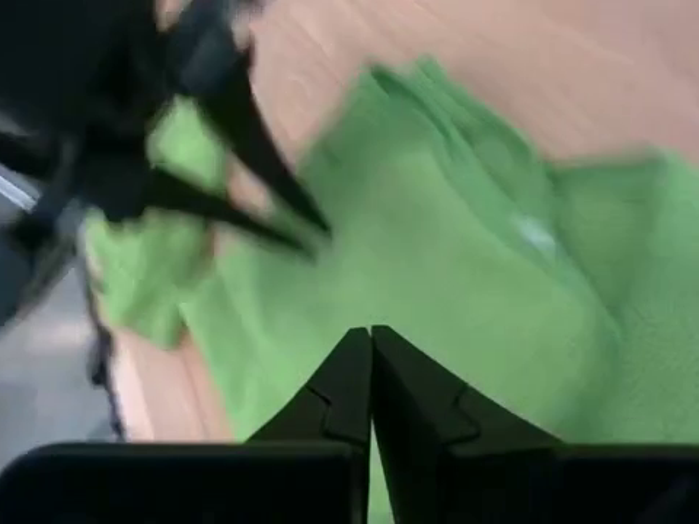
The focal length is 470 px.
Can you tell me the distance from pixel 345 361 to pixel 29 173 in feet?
1.946

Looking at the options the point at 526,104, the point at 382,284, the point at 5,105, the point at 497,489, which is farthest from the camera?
the point at 382,284

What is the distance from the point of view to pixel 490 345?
175mm

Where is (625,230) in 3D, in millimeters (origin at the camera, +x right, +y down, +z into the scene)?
(86, -10, 153)

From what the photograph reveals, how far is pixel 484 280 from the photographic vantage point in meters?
0.180

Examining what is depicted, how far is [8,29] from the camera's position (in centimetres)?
12.9

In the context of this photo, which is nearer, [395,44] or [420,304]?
[420,304]

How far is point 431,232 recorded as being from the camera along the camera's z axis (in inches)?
7.88

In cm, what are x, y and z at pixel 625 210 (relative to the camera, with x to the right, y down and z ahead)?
(8.7, -1.6, 15.3)

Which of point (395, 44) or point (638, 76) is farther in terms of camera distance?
point (395, 44)

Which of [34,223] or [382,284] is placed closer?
[34,223]

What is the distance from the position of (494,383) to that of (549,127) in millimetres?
94

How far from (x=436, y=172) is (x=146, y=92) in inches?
4.56

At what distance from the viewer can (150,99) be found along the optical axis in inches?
6.26

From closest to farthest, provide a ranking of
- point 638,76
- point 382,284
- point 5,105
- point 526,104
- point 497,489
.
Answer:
point 497,489, point 5,105, point 638,76, point 526,104, point 382,284

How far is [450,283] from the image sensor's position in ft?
0.625

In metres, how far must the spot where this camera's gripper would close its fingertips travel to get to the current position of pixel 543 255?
0.087

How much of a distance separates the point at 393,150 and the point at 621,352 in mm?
121

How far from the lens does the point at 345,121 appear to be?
0.237m

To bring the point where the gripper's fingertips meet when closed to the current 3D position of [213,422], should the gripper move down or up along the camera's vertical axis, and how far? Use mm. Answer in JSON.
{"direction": "down", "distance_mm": 83}

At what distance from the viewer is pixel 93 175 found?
15.6cm

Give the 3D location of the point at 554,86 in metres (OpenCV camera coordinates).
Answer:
(0.074, -0.063, 0.174)

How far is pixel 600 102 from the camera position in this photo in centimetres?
16.4

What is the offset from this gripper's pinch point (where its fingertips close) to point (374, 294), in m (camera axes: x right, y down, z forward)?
(0.008, -0.004, 0.107)

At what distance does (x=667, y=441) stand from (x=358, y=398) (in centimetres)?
11.5

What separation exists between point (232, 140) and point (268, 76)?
145 mm

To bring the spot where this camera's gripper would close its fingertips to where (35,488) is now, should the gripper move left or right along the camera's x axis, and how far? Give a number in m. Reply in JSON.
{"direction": "left", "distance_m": 0.027}
